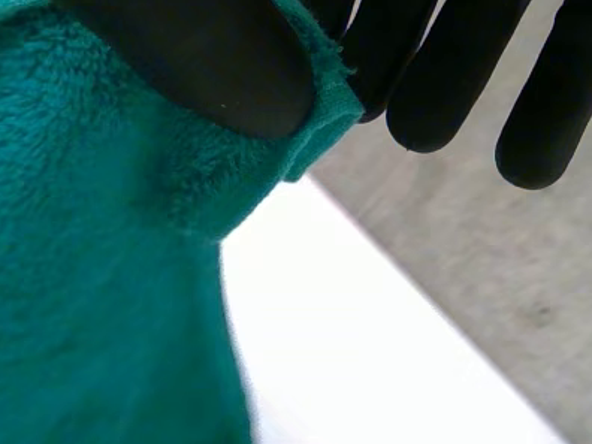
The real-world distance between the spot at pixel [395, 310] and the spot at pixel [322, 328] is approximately 12 cm.
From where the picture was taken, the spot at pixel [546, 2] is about 54 cm away.
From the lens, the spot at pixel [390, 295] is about 58 cm away.
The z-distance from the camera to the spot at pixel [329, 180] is 69 cm.
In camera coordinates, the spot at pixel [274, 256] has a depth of 49 cm.
